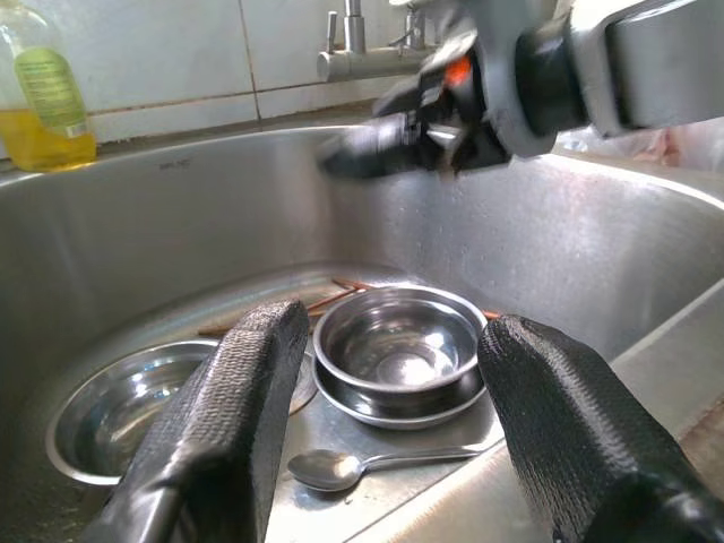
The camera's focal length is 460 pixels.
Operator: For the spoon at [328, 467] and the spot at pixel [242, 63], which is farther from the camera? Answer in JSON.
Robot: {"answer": "spot at pixel [242, 63]"}
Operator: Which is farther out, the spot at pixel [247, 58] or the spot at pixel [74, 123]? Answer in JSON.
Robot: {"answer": "spot at pixel [247, 58]"}
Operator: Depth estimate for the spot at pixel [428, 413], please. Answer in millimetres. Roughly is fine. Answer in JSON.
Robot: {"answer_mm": 365}
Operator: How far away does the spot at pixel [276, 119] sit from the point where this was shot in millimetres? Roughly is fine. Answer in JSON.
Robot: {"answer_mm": 562}
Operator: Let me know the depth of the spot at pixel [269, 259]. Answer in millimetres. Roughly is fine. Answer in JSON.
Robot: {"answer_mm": 570}
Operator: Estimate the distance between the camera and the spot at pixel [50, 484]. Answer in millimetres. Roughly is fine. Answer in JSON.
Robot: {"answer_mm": 324}
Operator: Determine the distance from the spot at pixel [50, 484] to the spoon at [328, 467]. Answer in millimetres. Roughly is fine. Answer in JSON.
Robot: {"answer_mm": 196}
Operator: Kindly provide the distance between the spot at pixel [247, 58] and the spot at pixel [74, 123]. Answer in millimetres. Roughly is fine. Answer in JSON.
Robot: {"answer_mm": 208}
